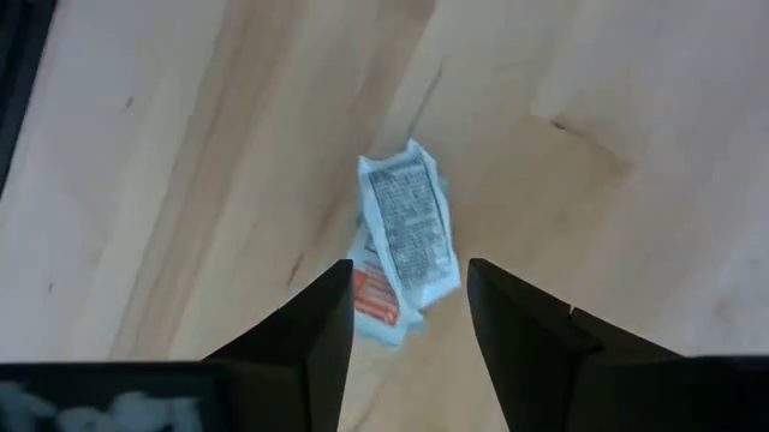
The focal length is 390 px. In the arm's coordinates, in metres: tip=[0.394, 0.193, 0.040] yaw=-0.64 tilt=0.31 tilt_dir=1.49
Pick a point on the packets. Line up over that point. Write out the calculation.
Packets: pixel (403, 245)
Going straight down, the gripper lands at: (426, 258)
Error right in the image ≈ -0.007 m
Error up in the image ≈ 0.005 m
Image right, in the arm's axes = (cos(yaw), sin(yaw)) = (cos(-0.64), sin(-0.64)) = (0.802, -0.597)
Image up, in the arm's axes = (-sin(yaw), cos(yaw)) = (0.597, 0.802)
Move = error right × image right + error up × image up = -0.007 × (0.802, -0.597) + 0.005 × (0.597, 0.802) = (-0.003, 0.008) m
Goal = tip + move = (0.394, 0.193) + (-0.003, 0.008) = (0.391, 0.201) m
Distance to move = √((-0.003)² + 0.008²) = 0.009 m
Lined up already (within 0.02 m)? 0.009 < 0.02, so yes
